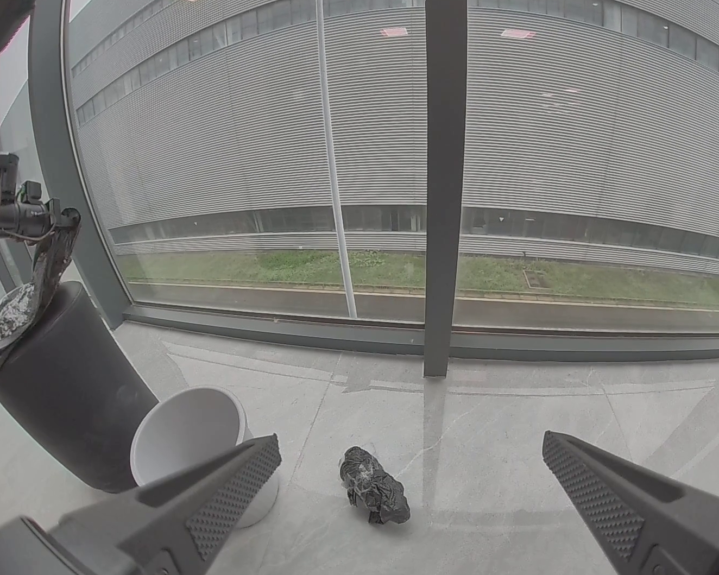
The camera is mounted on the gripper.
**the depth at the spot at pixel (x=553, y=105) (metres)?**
0.458 metres

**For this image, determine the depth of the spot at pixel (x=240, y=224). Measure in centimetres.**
86.6 centimetres

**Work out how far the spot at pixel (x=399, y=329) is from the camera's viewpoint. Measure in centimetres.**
86.8 centimetres

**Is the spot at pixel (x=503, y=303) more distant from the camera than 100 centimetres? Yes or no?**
no

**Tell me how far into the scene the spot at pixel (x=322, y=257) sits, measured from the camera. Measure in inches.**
33.4 inches

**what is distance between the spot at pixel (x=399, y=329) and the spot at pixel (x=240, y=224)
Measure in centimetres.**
60.0 centimetres

